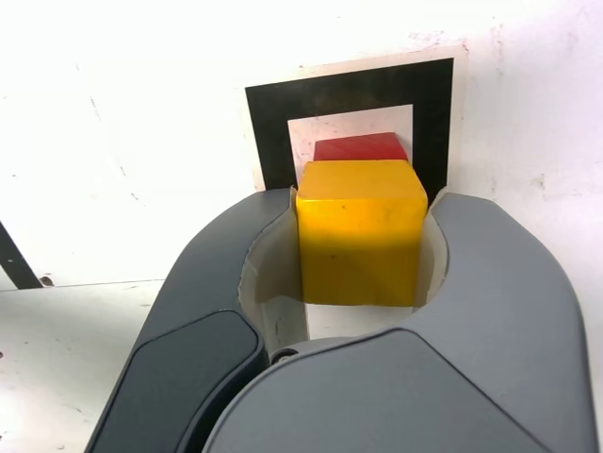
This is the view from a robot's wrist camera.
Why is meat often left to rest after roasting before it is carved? Resting helps the meat hold on to its juices when it is cut.
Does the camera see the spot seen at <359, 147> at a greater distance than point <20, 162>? no
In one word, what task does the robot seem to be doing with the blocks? Stacking
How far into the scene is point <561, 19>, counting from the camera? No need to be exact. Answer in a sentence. It's 155 mm away.
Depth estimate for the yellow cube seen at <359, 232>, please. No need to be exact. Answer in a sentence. The yellow cube seen at <359, 232> sits about 110 mm away.
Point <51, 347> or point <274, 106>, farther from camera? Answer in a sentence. Point <51, 347> is more distant.
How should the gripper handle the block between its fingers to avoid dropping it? It should keep a firm, even grip on opposite sides of the block and move it slowly.
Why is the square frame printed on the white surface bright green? The square frame is actually black, not green.
